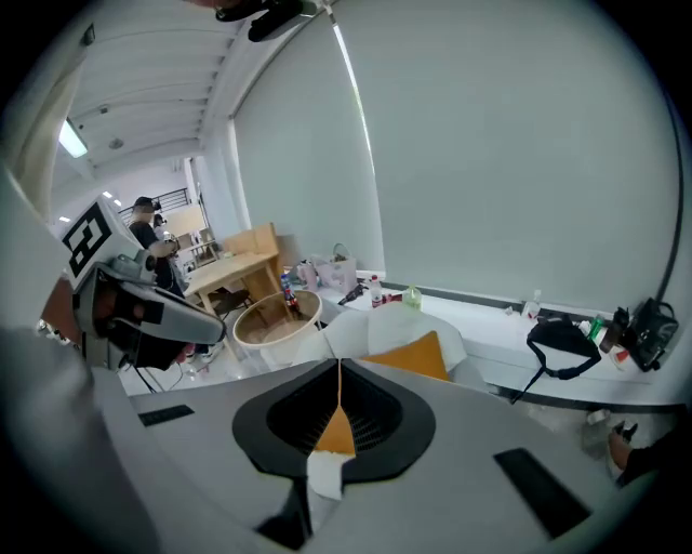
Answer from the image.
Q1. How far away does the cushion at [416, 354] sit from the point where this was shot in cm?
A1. 51

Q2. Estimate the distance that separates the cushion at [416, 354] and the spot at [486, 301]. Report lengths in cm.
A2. 59

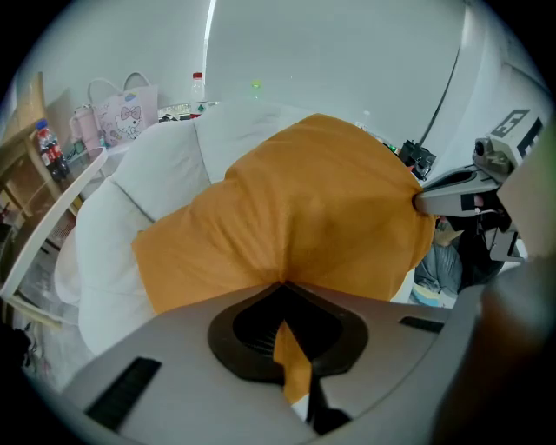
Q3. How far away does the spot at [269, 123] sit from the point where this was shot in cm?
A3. 31

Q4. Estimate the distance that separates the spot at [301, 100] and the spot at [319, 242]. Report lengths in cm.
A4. 71

